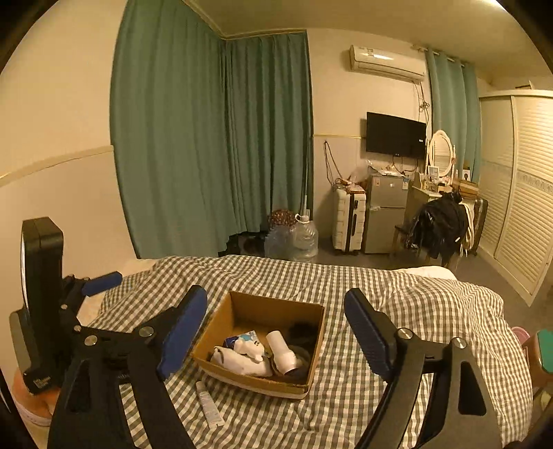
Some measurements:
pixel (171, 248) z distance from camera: 128 centimetres.
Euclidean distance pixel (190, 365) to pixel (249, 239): 203 centimetres.
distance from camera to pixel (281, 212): 244 centimetres.
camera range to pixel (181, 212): 139 centimetres.
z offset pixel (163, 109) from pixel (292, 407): 72 centimetres.
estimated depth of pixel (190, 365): 39 centimetres.
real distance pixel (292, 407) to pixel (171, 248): 123 centimetres.
